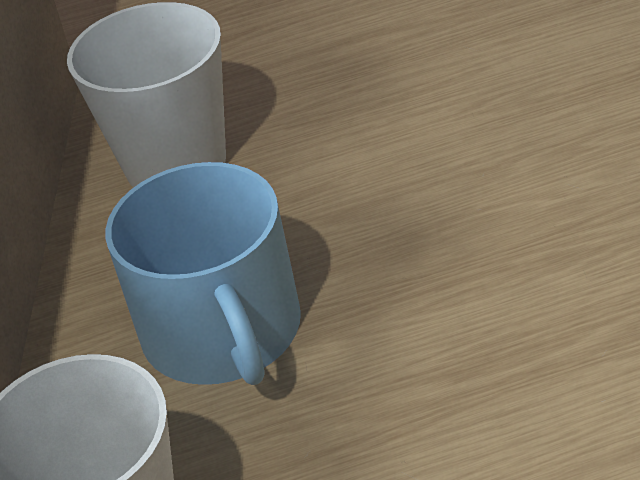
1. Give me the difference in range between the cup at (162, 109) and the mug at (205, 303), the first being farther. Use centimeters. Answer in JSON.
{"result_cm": 10.4}
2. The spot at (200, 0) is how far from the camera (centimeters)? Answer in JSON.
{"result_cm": 99.3}
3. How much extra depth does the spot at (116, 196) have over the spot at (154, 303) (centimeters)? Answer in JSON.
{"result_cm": 16.2}
